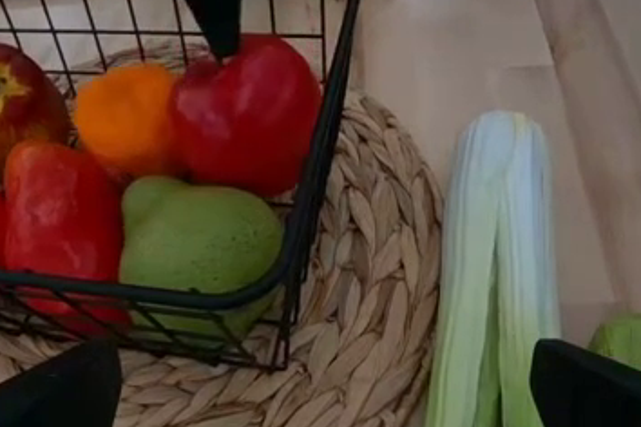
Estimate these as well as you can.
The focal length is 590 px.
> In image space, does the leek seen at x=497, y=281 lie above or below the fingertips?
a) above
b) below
a
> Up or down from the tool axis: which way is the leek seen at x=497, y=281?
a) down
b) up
a
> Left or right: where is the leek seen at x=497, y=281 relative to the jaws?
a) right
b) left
a
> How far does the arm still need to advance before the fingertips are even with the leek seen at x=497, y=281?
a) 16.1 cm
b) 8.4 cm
a
